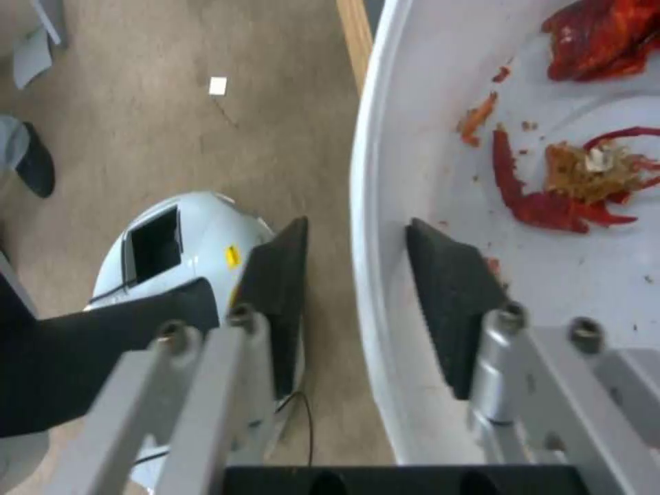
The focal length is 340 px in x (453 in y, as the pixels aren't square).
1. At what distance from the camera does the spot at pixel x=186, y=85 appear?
That's 1.178 metres.
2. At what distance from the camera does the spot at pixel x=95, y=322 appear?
That's 0.655 metres.
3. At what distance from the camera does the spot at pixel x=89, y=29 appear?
That's 1.324 metres.
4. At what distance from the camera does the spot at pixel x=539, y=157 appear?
That's 0.155 metres.
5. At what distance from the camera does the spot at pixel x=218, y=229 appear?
That's 0.816 metres.
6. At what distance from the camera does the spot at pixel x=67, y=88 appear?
That's 1.334 metres.
